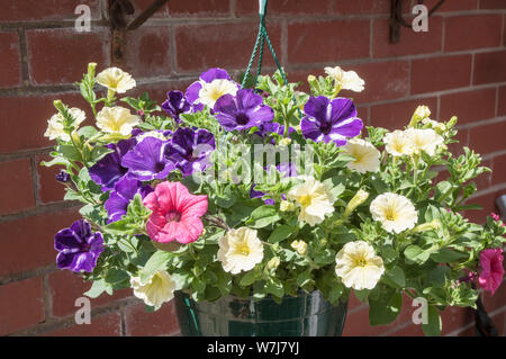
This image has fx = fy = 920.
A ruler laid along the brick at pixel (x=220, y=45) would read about 19 cm.
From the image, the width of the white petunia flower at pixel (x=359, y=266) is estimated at 7 cm.
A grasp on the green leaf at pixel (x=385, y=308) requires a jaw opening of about 5 cm.
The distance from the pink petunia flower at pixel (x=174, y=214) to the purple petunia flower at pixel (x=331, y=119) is 26 cm.
